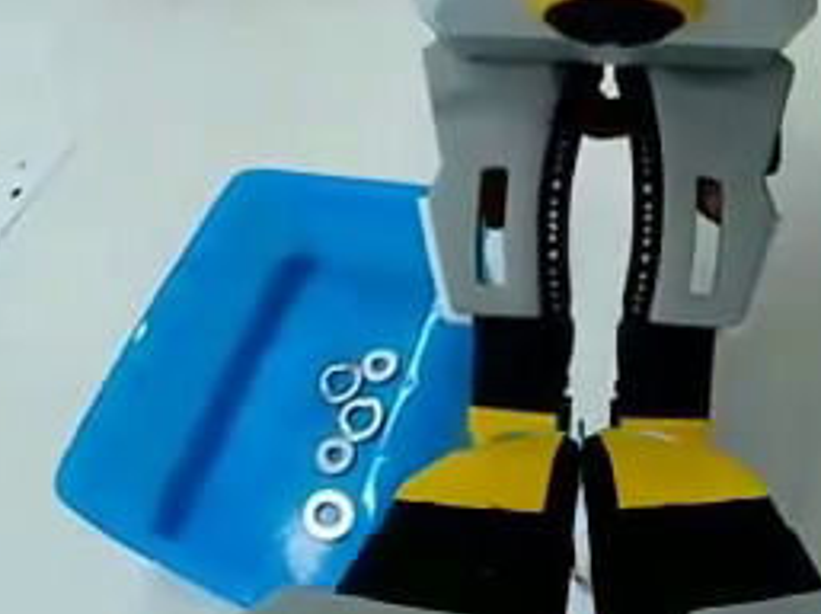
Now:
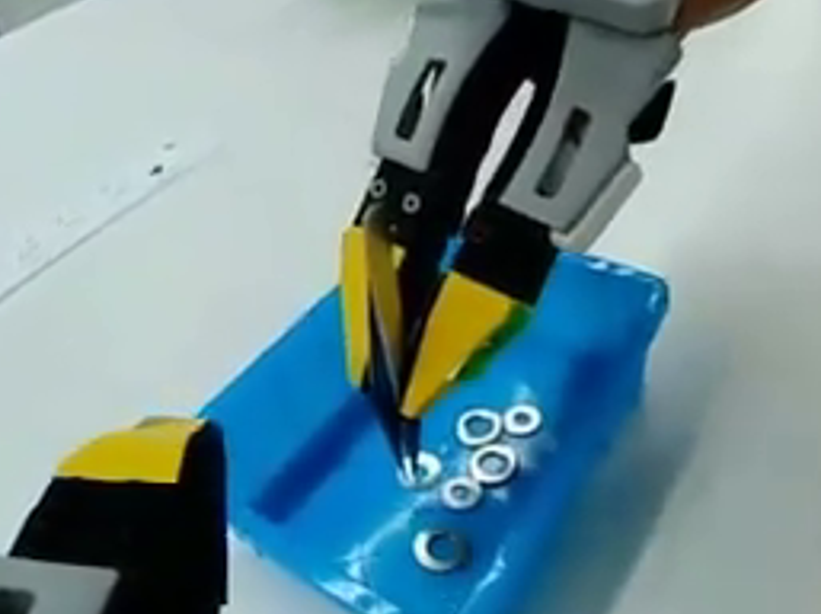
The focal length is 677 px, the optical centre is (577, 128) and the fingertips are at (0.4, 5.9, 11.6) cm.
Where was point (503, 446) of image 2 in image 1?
[366, 397]
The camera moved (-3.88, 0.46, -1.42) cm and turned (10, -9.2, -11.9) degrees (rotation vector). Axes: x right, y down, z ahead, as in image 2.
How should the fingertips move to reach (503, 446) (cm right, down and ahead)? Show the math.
In image 1: (366, 397)
Lens distortion: too large to triangulate
Depth: about 24.7 cm
Right of the camera: about -3.0 cm
Down from the camera: about 12.6 cm
Offset = (right, down, depth) - fingertips = (-3.0, 12.6, 24.7) - (0.4, 5.9, 11.6) = (-3.4, 6.7, 13.1) cm
Would closing now pinch that exact spot? no
